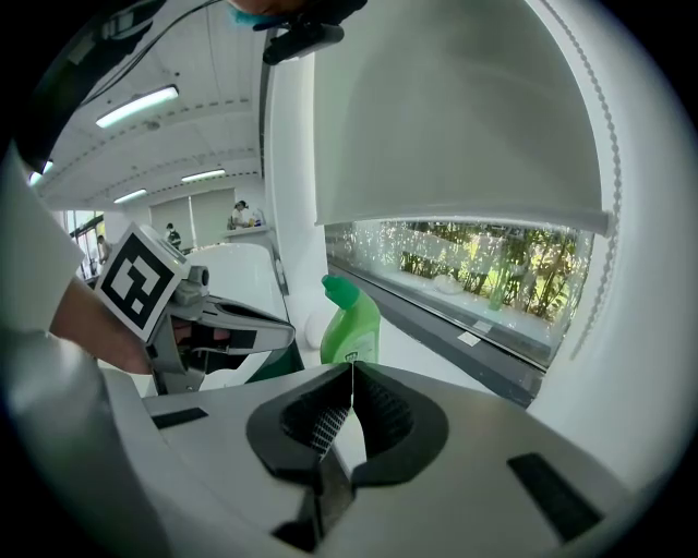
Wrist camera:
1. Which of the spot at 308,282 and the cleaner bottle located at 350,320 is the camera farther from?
the spot at 308,282
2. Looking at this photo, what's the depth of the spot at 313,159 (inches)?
roughly 25.3 in
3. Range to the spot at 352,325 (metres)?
roughly 0.189 m
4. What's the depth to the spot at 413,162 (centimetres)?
roughly 21.1 cm
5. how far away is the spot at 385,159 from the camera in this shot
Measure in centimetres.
roughly 26.3 cm
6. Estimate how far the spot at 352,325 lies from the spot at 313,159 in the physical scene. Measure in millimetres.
roughly 772 mm
